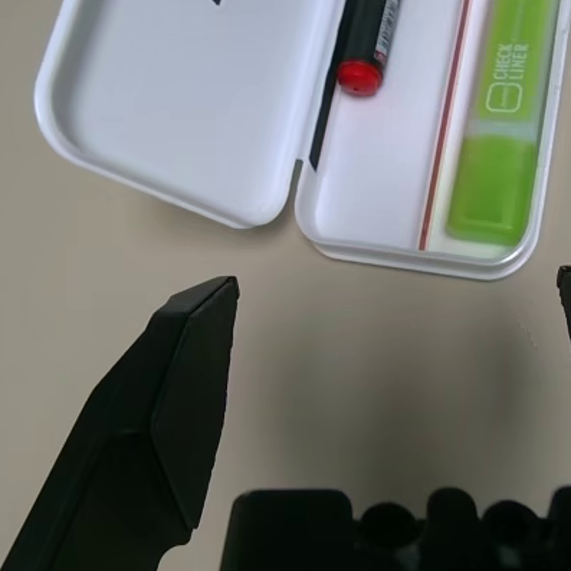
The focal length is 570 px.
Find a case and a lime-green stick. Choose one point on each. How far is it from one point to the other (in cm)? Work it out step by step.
Case: pixel (183, 88), depth ~ 18.3 cm
Lime-green stick: pixel (495, 174), depth ~ 19.8 cm
Offset across the image ~ 10.7 cm
Depth offset = 19.8 - 18.3 = 1.5 cm
Total distance = sqrt(offset across the image**2 + depth offset**2) = sqrt(10.7**2 + 1.5**2) = 10.8 cm
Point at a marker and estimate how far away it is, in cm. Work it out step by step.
Pixel: (364, 56)
Edge pixels: (356, 3), (398, 12)
Apparent size = sqrt((398 - 356)**2 + (12 - 3)**2) = 43 px
Actual size ~ 1.7 cm
Depth = focal length * actual size / apparent size = 570 * 1.7 / 43 = 22.5 cm
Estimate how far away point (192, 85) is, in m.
0.185
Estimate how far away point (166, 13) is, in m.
0.177
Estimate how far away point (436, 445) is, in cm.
18.4
